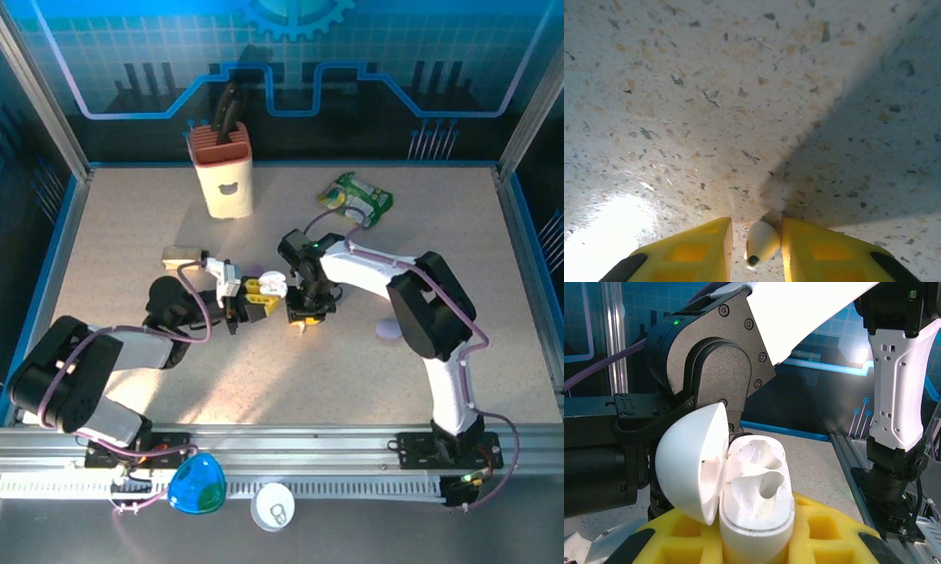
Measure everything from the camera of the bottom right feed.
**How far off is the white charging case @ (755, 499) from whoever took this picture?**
60 mm

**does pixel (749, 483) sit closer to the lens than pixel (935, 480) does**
yes

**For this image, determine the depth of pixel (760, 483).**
63 mm

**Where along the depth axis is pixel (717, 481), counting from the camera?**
63 mm

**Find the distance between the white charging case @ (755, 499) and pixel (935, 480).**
661 mm

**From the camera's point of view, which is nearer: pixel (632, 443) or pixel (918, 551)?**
pixel (632, 443)

